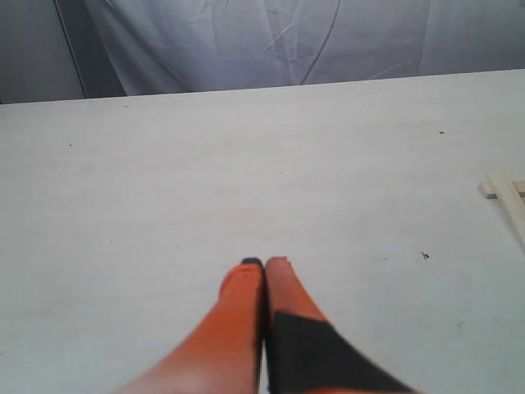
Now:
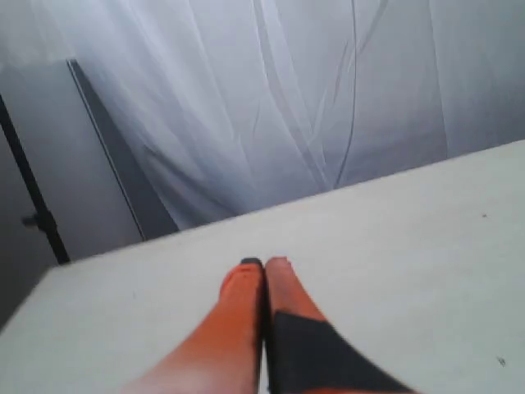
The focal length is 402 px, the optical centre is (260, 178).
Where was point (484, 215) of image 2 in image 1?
[440, 135]
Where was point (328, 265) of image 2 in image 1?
[281, 156]
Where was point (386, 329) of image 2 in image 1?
[326, 222]
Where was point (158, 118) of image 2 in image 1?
out of view
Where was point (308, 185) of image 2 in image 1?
[274, 77]
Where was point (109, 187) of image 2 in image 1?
[52, 33]
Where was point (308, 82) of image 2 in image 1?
out of view
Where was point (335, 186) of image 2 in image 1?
[302, 82]
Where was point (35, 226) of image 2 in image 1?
out of view
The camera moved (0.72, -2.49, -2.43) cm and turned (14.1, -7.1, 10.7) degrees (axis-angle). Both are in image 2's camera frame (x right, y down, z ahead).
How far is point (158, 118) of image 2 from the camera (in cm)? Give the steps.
Same point in image 1: out of view, so can't triangulate
Depth ≈ 83.0 cm
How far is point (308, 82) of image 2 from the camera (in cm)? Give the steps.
Same point in image 1: out of view, so can't triangulate
Depth ≈ 75.6 cm
